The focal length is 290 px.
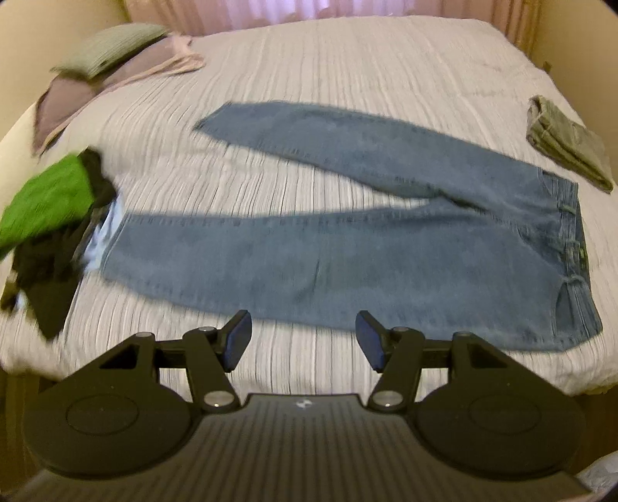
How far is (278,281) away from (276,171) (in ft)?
0.760

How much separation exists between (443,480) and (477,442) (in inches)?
0.48

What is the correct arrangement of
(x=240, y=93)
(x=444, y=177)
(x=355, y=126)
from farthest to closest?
1. (x=240, y=93)
2. (x=355, y=126)
3. (x=444, y=177)

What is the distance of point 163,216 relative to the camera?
1.580 ft

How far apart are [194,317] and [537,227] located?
57.3cm

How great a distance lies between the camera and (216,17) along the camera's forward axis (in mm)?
1239

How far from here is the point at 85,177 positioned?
1.595ft

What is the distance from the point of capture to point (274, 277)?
0.401 metres

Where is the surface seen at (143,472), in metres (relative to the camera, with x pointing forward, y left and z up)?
(0.034, 0.028, -0.039)

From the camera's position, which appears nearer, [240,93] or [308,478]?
[308,478]

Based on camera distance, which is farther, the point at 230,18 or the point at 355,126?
the point at 230,18

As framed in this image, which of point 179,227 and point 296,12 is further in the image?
point 296,12

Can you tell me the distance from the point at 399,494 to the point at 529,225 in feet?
1.688

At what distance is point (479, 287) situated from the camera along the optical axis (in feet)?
1.150

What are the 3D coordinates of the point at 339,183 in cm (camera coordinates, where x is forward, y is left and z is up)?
(48.7, -6.0, 12.3)

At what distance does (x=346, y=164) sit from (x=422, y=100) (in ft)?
1.017

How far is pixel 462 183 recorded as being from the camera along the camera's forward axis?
44.2cm

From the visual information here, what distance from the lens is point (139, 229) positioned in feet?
1.546

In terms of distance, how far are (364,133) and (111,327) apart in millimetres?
581

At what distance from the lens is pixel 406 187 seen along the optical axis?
452 millimetres

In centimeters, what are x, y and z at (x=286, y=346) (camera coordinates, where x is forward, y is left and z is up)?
(33.5, 2.2, -11.0)

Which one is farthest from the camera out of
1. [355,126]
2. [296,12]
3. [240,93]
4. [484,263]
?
[296,12]

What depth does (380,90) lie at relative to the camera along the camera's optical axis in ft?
2.045
